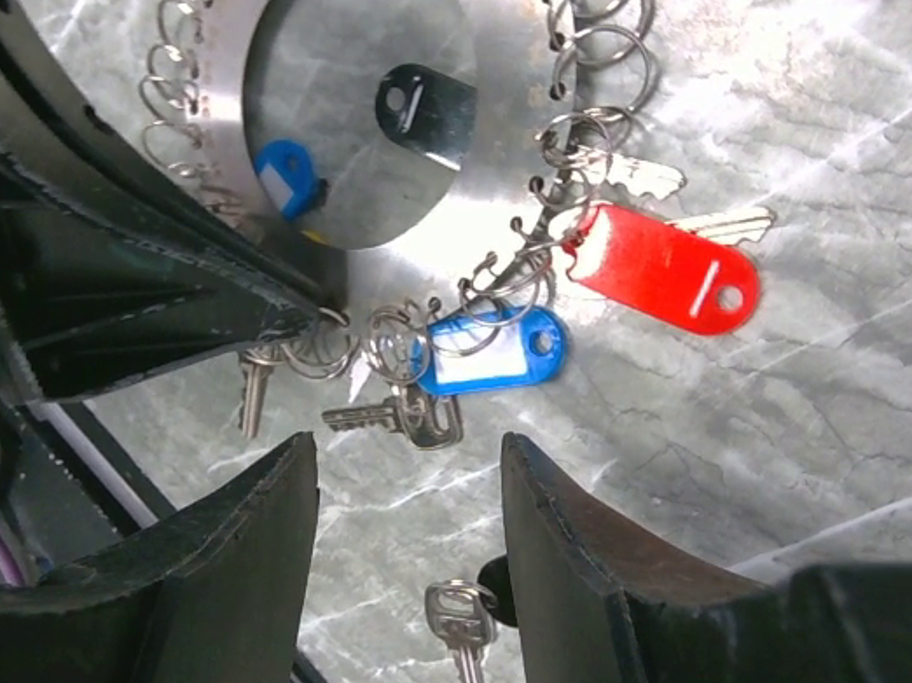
Suppose the picture is drawn on a screen starting at its top row. Which shows up first, the red key located at [680, 278] or the blue key located at [283, 166]? -> The blue key
If this photo were printed on thin paper and viewed from the printed side, on which side would the blue key located at [283, 166] be: right or left? -> Left
Suppose a haze effect is added that grows stronger toward the top of the picture; which of the red key located at [680, 278] or the blue key located at [283, 166] looks hazier? -> The blue key
If image x increased to the left instead, would the x of the red key located at [680, 278] minus the x of the blue key located at [283, 166] be positive or negative? -> Negative
Suppose the arm on whichever side of the frame is closer handles the red key located at [680, 278]. Is that the right-side arm? -> Yes
